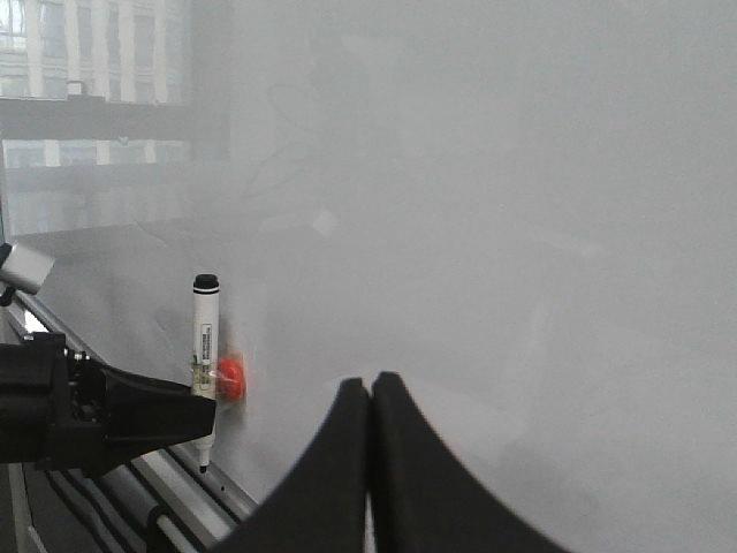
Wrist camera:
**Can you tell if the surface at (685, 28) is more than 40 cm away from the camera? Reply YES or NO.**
NO

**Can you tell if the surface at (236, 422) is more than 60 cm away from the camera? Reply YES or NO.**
NO

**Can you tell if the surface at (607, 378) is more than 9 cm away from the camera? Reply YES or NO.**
YES

